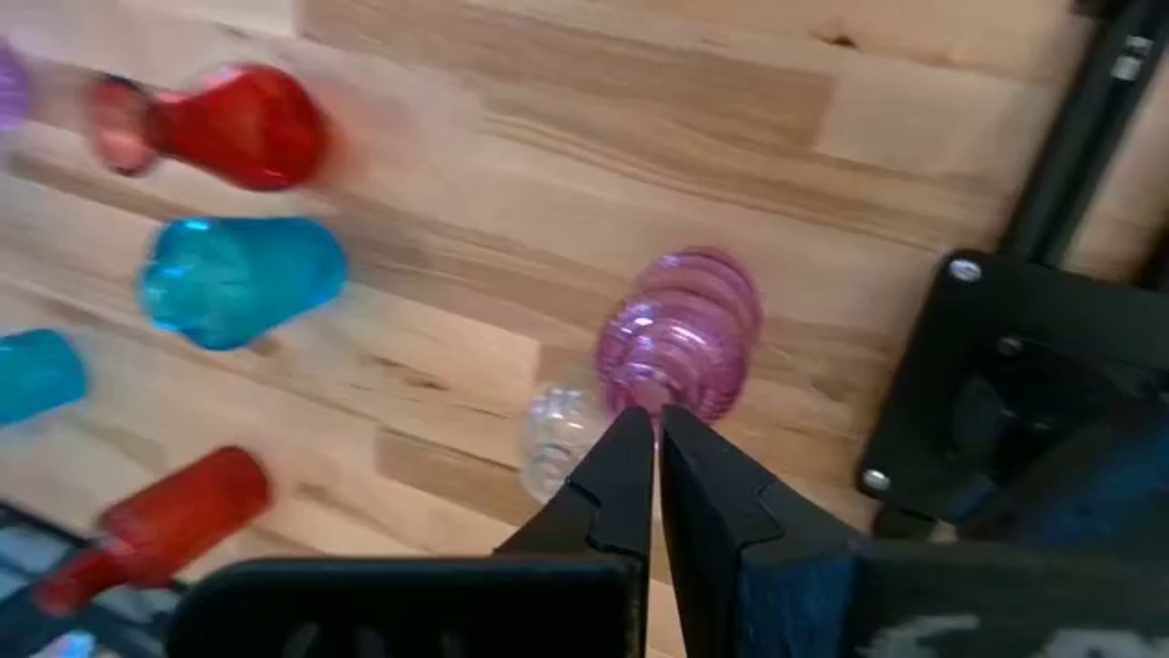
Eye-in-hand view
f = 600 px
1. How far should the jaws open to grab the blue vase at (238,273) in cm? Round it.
Approximately 7cm.
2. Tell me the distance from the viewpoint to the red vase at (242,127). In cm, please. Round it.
Somewhere near 30cm.
